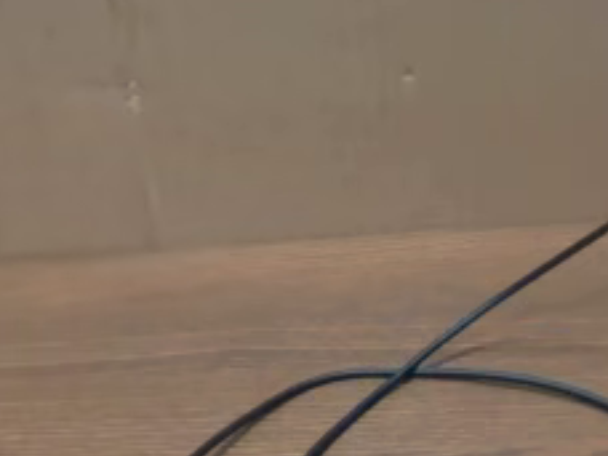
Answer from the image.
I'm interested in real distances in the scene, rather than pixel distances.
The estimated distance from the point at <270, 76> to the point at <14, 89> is 18.4 centimetres.
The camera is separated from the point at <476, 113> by 59.9 centimetres.
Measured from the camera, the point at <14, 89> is 62.3 centimetres away.
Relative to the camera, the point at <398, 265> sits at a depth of 59.0 centimetres.
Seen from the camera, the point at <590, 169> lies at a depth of 60.7 centimetres.
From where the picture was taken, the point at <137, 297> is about 59.0 centimetres away.
